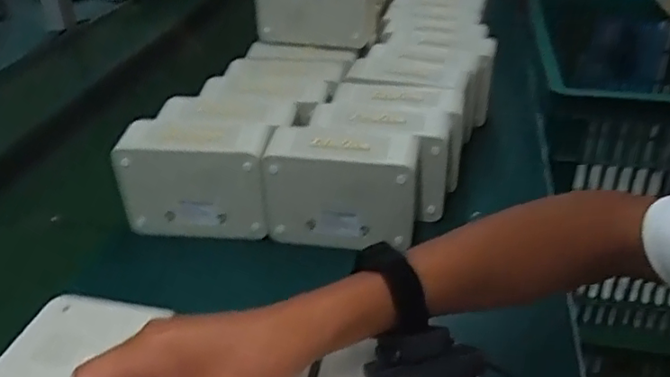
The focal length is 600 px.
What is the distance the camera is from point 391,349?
36.2 cm

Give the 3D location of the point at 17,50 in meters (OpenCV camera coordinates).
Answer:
(-0.560, -0.242, 1.066)

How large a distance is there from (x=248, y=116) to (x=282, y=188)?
0.087m

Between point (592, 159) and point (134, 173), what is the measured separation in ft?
1.832

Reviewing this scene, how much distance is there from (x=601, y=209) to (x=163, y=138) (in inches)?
14.80

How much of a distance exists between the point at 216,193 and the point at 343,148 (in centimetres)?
13.0

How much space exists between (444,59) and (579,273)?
0.375m

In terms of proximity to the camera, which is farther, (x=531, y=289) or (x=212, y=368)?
(x=531, y=289)

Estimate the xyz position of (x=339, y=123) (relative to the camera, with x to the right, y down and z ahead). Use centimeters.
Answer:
(0.5, -6.1, 56.5)

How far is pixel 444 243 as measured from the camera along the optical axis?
0.397 meters

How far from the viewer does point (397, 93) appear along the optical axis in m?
0.633

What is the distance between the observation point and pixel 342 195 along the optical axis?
0.544 m

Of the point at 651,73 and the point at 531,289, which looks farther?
the point at 651,73

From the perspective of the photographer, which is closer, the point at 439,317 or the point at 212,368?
the point at 212,368

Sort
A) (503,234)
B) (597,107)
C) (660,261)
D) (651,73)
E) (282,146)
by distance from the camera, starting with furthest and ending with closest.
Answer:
(651,73), (597,107), (282,146), (503,234), (660,261)

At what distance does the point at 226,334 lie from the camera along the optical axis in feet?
1.079

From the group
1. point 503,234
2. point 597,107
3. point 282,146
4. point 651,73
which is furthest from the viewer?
point 651,73

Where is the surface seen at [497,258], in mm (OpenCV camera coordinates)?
(110, 47, 403)

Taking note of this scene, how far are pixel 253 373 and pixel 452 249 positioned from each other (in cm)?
15.3

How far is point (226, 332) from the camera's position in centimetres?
33.0

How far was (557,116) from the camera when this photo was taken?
741mm

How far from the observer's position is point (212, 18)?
136.5 centimetres

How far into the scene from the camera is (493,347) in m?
0.391
